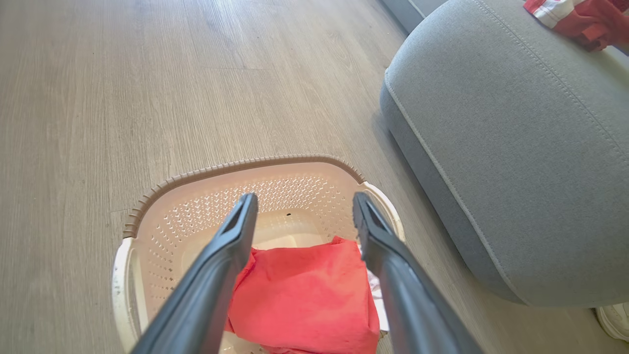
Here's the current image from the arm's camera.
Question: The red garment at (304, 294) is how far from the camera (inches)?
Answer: ~10.4 inches

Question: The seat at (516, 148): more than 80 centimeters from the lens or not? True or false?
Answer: False

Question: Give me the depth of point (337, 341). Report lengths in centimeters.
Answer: ~21.1 centimeters

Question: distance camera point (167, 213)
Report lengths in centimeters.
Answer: ~27.3 centimeters

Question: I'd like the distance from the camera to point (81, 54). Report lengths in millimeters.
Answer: ~466 millimeters

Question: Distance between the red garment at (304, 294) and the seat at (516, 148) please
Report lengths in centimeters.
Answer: ~37.7 centimeters

